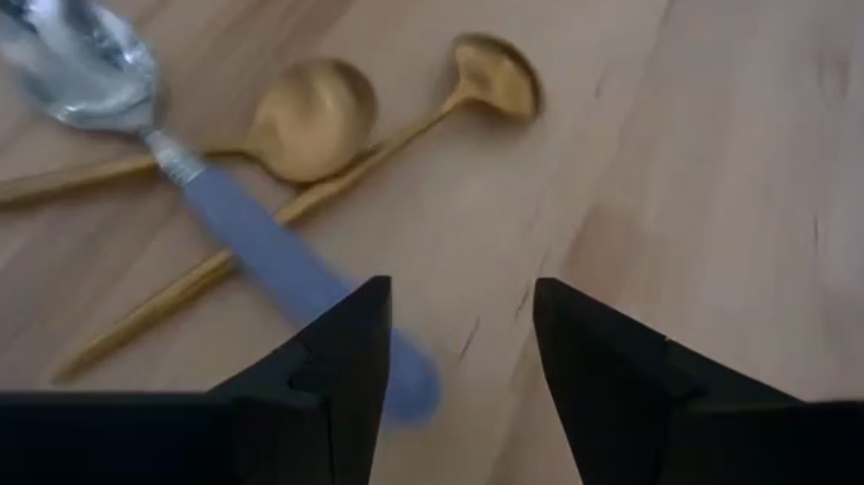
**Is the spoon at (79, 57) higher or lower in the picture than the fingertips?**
Higher

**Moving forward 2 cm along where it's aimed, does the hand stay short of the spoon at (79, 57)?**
Yes

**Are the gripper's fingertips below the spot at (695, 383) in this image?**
No

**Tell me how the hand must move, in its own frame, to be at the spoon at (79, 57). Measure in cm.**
10.6 cm to the left, 5.2 cm up and 4.3 cm forward

